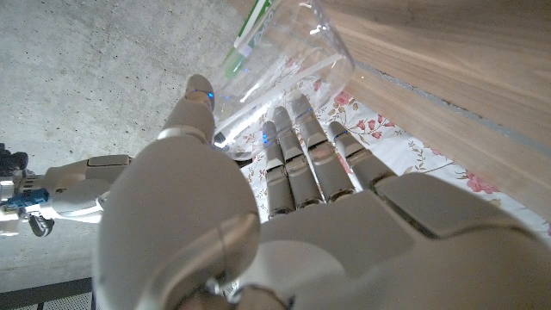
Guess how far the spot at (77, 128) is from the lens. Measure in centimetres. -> 67.5 centimetres.
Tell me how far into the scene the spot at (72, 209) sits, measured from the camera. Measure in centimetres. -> 21.9 centimetres.
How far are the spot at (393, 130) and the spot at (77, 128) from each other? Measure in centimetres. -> 101.1 centimetres.
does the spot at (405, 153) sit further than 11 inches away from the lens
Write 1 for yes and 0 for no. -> 1
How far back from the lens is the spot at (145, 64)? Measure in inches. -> 26.0 inches.
